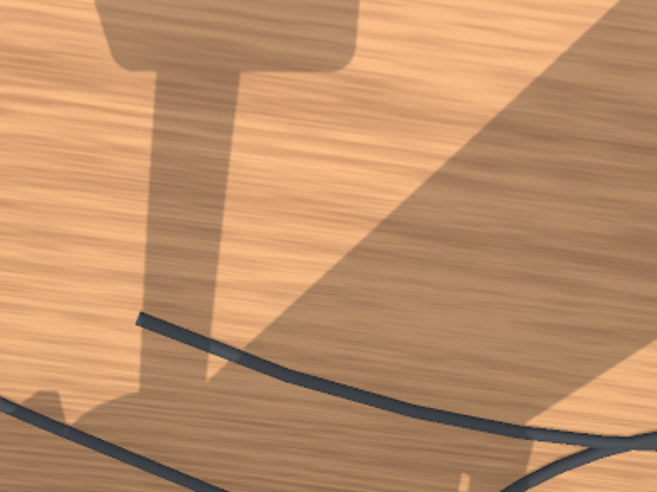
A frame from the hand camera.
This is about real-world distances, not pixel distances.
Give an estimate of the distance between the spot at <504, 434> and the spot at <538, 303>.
around 4.1 cm
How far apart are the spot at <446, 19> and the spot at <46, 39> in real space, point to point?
around 8.0 cm
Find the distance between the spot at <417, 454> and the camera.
around 18.2 cm
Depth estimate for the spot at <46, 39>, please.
around 12.7 cm
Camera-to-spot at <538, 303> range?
around 15.9 cm
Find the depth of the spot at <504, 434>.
around 17.4 cm
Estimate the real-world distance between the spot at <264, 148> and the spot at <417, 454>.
around 10.1 cm
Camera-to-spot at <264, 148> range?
around 13.9 cm
